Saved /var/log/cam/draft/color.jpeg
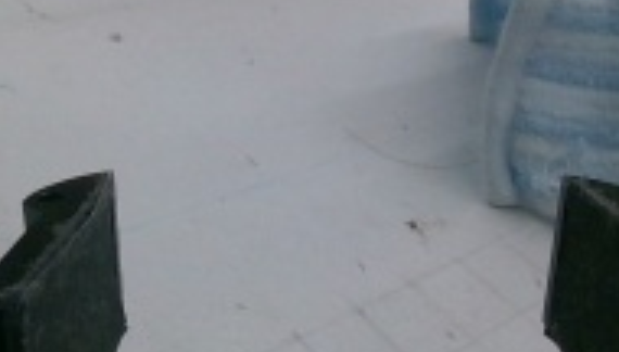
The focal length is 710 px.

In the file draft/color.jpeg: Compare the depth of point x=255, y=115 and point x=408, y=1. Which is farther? point x=408, y=1
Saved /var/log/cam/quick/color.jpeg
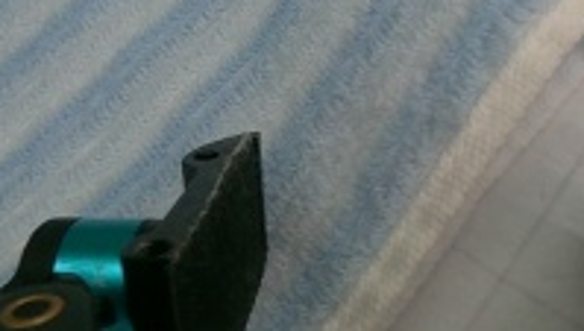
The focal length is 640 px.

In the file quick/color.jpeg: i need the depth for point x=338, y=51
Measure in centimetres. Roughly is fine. 12 cm
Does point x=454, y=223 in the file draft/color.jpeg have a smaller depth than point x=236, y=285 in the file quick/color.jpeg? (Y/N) N
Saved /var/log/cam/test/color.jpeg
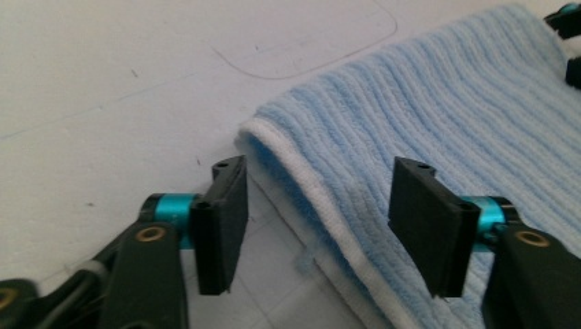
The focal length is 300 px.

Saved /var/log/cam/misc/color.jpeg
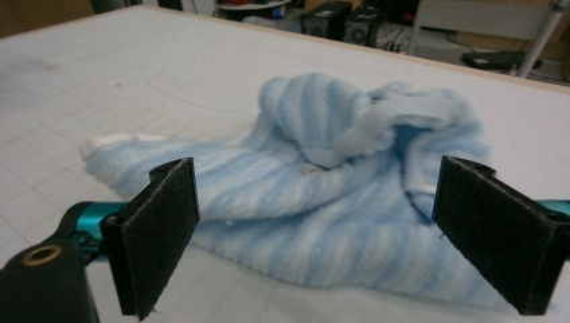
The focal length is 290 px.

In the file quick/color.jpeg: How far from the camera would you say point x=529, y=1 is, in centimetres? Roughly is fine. 11 cm
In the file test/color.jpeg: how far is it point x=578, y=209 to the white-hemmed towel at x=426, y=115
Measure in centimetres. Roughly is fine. 8 cm
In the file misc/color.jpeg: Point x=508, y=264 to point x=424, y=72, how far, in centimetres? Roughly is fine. 34 cm
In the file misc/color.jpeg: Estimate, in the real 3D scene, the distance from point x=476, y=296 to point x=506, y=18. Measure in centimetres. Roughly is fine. 173 cm
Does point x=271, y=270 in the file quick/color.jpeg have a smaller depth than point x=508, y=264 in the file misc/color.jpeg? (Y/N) N
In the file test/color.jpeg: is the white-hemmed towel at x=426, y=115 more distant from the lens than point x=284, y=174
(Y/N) Y
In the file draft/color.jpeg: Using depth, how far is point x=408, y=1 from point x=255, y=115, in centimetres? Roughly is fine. 16 cm
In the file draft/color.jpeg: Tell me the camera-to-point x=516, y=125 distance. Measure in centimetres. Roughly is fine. 24 cm
